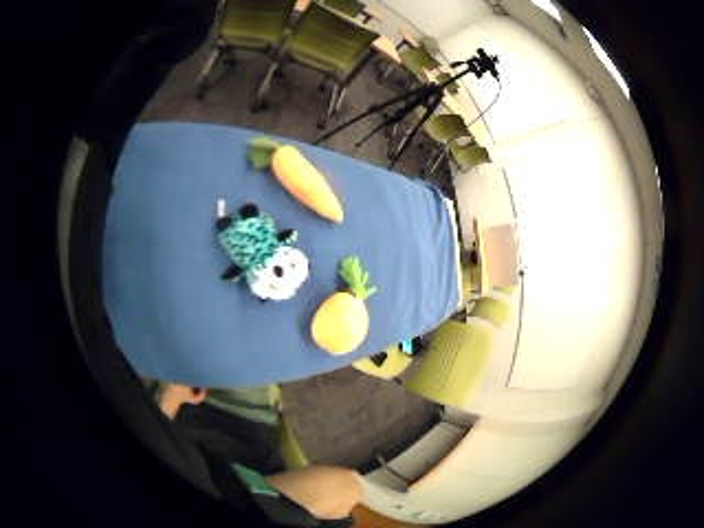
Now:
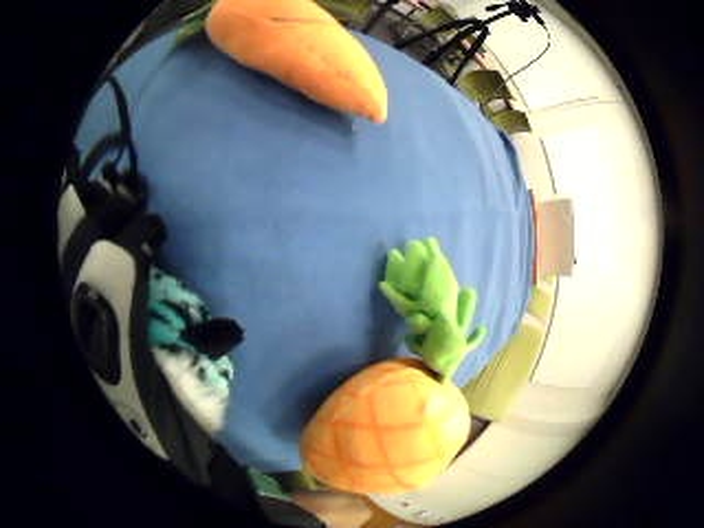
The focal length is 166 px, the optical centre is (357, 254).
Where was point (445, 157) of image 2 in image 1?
[365, 234]
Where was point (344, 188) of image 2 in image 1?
[322, 255]
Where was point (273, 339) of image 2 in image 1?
[301, 298]
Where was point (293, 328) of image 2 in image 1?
[307, 295]
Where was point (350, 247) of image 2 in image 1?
[324, 272]
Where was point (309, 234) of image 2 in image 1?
[313, 268]
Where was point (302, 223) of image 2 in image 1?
[311, 265]
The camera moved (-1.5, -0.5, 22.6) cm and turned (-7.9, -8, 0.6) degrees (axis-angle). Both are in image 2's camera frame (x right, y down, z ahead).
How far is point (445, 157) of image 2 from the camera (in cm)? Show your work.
In image 1: (365, 234)
Lens distortion: too large to triangulate
Depth ≈ 12.9 cm
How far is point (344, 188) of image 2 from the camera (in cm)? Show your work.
In image 1: (322, 255)
Lens distortion: small
Without the rotation = (322, 255) rotated by (7.9, 8, -0.6) degrees = (345, 232)
Parallax in y = 232 - 188 = 44 px
Pixels from centre = 232 - 254 = -22 px
Depth = (focal length × move down - pixels from centre × move ahead) / parallax = (166 × (-0.5) - (-22) × 22.6) / 44 = (-83 - (-497.2)) / 44 = 414.2 / 44 = 9.4 cm
